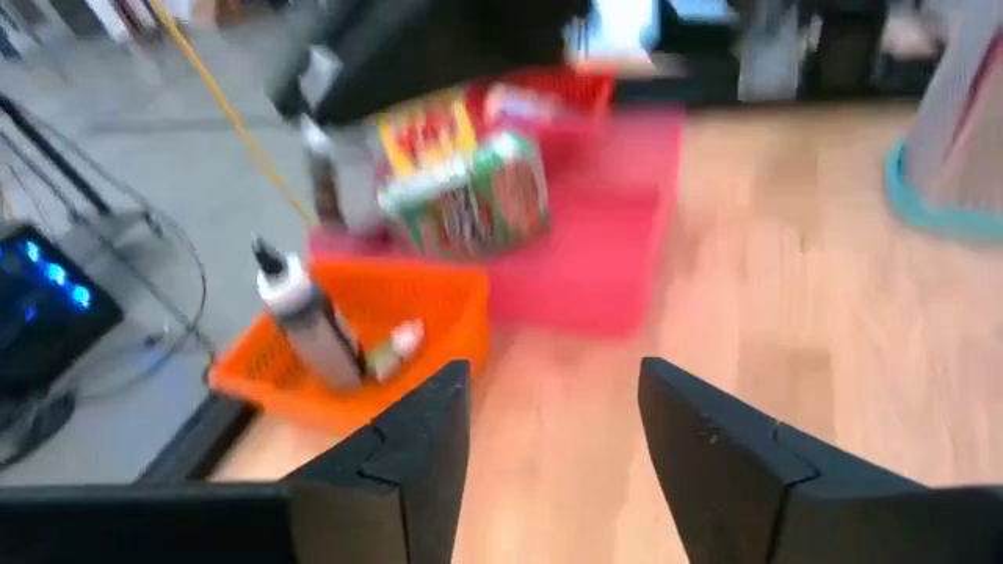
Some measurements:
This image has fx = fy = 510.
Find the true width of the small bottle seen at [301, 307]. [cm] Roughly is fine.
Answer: 3 centimeters
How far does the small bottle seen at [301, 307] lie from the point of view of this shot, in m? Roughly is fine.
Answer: 0.30 meters
